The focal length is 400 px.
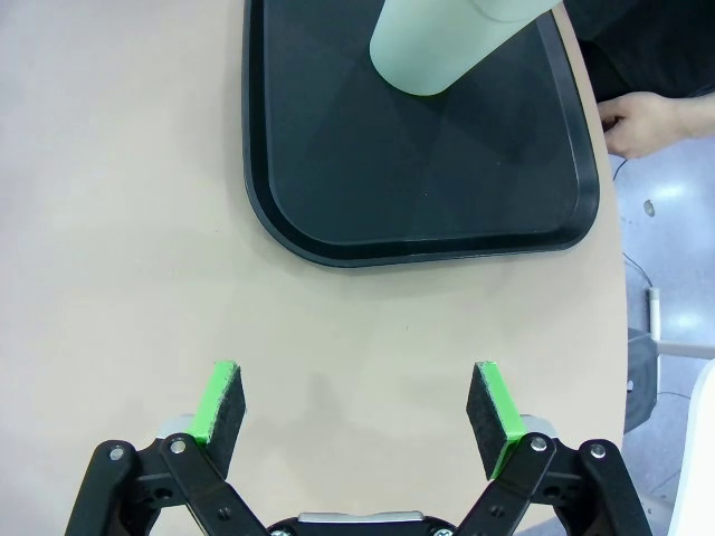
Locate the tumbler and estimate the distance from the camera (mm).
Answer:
(447, 45), 194 mm

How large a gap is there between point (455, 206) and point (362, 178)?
67mm

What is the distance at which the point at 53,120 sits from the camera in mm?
209

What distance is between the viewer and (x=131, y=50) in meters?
0.22

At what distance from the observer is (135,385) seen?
219 millimetres

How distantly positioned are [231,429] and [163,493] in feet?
0.10

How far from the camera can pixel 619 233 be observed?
0.31m

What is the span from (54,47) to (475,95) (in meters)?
0.33

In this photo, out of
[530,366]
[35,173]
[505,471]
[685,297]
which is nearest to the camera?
[505,471]

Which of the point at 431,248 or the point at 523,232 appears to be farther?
the point at 523,232

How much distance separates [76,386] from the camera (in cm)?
20.9

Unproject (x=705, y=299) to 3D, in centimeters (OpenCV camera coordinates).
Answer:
(180.4, 12.1, 154.4)

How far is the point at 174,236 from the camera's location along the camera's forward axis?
0.23 meters

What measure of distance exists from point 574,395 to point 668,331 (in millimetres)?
1687

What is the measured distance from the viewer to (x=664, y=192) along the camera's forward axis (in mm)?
1482

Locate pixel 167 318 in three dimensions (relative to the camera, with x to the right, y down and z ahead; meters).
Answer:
(-0.117, 0.026, 0.226)

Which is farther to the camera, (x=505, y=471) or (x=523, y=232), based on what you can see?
(x=523, y=232)

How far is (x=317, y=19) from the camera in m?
0.25
